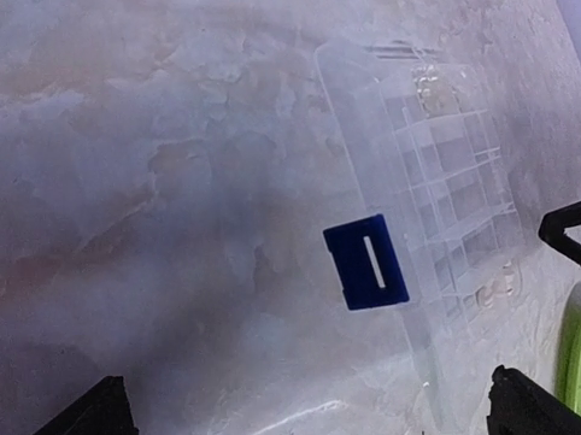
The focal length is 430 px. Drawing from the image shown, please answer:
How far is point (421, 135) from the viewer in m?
0.193

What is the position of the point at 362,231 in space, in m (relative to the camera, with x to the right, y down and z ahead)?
(0.019, 0.004, 0.112)

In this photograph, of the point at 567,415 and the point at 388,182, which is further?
the point at 388,182

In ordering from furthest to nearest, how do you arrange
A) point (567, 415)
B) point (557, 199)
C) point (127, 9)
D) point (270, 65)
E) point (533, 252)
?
point (557, 199) > point (533, 252) > point (270, 65) > point (127, 9) > point (567, 415)

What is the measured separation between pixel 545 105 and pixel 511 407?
31.9 centimetres

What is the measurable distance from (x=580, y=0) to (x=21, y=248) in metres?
0.703

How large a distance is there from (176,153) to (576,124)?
423 mm

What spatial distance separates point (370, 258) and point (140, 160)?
70 mm

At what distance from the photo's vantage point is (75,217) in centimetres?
10.3

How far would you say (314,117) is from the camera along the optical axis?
15.5cm

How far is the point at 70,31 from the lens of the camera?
10.6 centimetres

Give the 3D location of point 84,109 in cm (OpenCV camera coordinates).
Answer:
(-5.8, -3.0, 10.7)

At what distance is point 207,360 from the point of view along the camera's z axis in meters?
0.119

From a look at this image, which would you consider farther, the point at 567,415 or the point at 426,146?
the point at 426,146

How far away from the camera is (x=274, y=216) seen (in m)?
0.139

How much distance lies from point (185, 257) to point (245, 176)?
1.30 inches

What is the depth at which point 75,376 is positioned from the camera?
97 mm

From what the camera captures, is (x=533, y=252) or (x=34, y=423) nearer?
(x=34, y=423)

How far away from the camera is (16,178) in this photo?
0.094 metres

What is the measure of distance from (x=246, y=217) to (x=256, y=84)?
0.047 meters

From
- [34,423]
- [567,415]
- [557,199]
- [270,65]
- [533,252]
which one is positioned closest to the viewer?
[567,415]

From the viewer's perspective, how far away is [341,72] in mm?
167

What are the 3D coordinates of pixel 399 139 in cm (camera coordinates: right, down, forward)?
(4.9, -3.5, 18.3)
